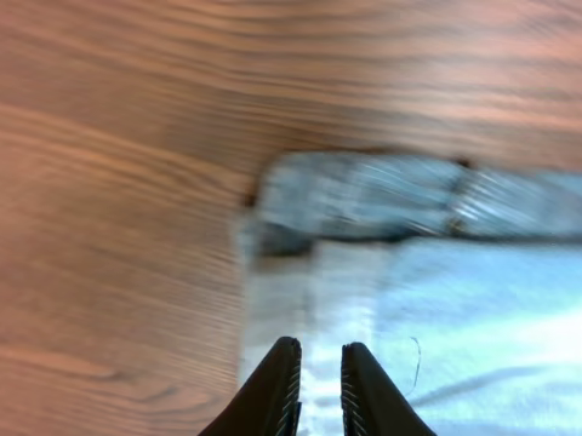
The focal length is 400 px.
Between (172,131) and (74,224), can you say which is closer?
(172,131)

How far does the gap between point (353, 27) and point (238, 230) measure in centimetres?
12.8

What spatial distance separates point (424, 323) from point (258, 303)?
0.102 m

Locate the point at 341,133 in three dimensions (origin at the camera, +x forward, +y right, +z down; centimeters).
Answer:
(21.2, 2.8, -4.6)

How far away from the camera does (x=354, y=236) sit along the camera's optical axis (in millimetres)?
229

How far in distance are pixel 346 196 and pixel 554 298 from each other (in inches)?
5.13

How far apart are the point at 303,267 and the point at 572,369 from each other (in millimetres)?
167

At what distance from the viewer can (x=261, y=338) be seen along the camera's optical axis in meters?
0.255

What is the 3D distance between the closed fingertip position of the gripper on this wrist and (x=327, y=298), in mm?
143

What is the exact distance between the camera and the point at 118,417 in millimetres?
297

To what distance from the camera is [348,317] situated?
234 millimetres

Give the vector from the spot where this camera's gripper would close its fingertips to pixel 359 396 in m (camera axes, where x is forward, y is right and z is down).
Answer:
(-0.030, 0.004, -0.004)

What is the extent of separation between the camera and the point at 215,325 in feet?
0.856

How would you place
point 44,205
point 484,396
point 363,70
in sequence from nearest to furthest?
1. point 363,70
2. point 484,396
3. point 44,205

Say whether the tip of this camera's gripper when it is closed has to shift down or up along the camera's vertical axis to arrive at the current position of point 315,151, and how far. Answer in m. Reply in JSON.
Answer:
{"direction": "up", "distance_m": 0.070}

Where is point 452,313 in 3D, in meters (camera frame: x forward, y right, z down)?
(0.220, 0.094, 0.055)

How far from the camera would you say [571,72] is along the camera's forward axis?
18.6cm

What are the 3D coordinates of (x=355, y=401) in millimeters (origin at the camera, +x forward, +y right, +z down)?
(67, 11, 32)

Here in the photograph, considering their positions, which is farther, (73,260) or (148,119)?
(73,260)

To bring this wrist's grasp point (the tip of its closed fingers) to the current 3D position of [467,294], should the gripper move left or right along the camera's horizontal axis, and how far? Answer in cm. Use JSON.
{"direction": "right", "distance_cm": 9.4}

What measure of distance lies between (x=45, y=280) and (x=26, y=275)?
13 millimetres

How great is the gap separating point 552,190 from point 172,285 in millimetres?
231

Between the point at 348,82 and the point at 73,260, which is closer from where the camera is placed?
the point at 348,82

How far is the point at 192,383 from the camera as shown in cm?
27.8

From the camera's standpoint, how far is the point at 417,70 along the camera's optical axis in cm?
19.7

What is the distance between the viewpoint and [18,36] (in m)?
0.221

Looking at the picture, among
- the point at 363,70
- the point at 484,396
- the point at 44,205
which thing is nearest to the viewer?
the point at 363,70
